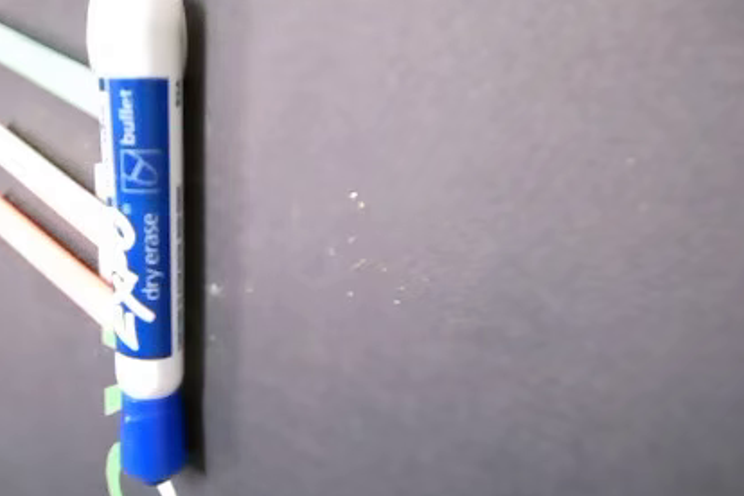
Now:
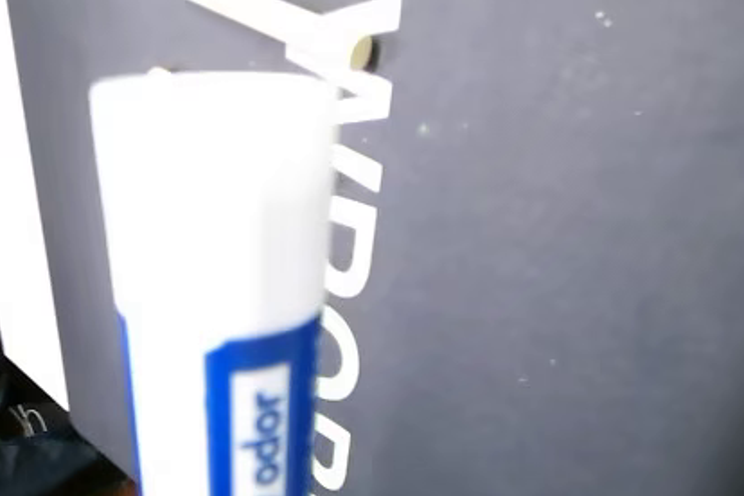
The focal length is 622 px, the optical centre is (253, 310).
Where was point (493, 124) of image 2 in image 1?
[274, 297]
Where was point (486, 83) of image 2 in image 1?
[265, 255]
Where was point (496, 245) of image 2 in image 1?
[288, 421]
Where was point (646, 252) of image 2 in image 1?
[417, 453]
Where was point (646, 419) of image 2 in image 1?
out of view
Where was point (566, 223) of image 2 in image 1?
[345, 410]
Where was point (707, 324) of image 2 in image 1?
out of view
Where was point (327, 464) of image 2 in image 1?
out of view
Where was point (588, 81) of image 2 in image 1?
[350, 268]
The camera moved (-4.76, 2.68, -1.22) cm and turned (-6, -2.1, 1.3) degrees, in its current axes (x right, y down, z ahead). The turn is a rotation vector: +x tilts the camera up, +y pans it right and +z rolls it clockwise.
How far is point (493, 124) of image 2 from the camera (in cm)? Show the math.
Match in image 1: (274, 297)
Lens distortion: small
Without the rotation = (274, 297) rotated by (6, 2.1, -1.3) degrees = (296, 231)
Shift in x = 296 − 493 = -197 px
Pixels from centre = 296 − 253 = 43 px
Depth = (focal length × move right − pixels from centre × move ahead) / shift = (622 × (-4.76) − 43 × (-1.22)) / (-197) = (-2960.72 − (-52.46)) / (-197) = -2908.26 / (-197) = 14.8 cm
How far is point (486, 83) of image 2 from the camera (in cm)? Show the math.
Match in image 1: (265, 255)
Lens distortion: small
Without the rotation = (265, 255) rotated by (6, 2.1, -1.3) degrees = (286, 188)
Shift in x = 286 − 486 = -200 px
Pixels from centre = 286 − 253 = 33 px
Depth = (focal length × move right − pixels from centre × move ahead) / shift = (622 × (-4.76) − 33 × (-1.22)) / (-200) = (-2960.72 − (-40.26)) / (-200) = -2920.46 / (-200) = 14.6 cm
